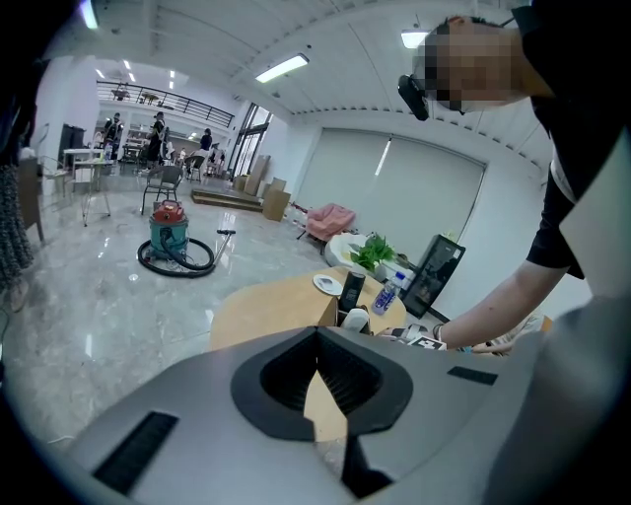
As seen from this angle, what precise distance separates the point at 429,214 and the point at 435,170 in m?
0.779

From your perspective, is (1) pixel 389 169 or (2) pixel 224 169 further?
(2) pixel 224 169

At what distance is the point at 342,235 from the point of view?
95.93 inches

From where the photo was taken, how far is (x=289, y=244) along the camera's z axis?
2.367 m

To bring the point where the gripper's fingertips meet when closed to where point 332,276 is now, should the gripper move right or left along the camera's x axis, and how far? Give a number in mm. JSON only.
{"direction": "right", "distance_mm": 100}

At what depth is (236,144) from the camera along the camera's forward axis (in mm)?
5781

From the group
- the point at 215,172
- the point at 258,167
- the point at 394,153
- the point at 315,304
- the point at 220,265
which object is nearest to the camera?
the point at 315,304

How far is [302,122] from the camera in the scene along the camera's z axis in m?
3.152

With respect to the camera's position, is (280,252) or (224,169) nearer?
(280,252)

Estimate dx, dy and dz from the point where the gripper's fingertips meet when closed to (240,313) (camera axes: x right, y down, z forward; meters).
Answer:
(-0.209, 0.111, 0.263)

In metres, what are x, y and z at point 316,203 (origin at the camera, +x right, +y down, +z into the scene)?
(0.092, -1.141, 3.286)

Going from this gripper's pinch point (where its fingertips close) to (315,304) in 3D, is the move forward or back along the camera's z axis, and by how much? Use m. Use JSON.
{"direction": "forward", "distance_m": 0.424}

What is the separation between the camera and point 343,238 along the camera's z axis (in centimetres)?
240.4

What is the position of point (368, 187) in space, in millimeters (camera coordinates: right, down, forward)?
(1049, -1251, 2594)

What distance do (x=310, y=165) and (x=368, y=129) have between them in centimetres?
155.0

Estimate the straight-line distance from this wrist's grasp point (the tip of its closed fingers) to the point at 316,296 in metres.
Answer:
0.487

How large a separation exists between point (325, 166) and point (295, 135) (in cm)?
137.6

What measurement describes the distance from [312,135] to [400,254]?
330.2 centimetres

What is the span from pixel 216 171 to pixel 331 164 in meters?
5.887

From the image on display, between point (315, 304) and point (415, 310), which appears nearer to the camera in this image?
point (315, 304)

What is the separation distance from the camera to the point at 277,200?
323.9 cm

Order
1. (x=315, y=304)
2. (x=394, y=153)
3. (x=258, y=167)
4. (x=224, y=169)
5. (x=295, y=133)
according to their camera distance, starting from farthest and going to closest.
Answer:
1. (x=224, y=169)
2. (x=258, y=167)
3. (x=295, y=133)
4. (x=394, y=153)
5. (x=315, y=304)

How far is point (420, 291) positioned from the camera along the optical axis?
63.86 inches

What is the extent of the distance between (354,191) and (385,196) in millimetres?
614

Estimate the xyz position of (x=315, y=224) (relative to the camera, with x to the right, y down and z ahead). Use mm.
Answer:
(35, -499, 2493)

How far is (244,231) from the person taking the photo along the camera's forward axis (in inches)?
83.57

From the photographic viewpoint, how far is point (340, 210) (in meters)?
2.821
